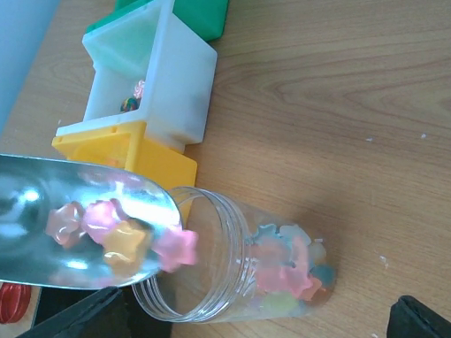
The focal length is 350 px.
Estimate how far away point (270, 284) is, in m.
0.172
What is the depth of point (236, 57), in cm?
34.7
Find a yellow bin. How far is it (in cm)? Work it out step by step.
Location: (119, 145)
Opposite edges: (80, 132), (197, 168)
Size in pixels = √((197 - 80)² + (168 - 132)²) = 122 px
Physical size ≈ 11.1 cm
Distance from the camera = focal length × physical size / size in pixels = 350 × 11.1 / 122 = 31.8 cm
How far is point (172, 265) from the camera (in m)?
0.155
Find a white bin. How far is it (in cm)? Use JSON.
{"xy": [149, 29], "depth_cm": 33.5}
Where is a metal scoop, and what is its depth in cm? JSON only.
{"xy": [18, 189], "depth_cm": 15.8}
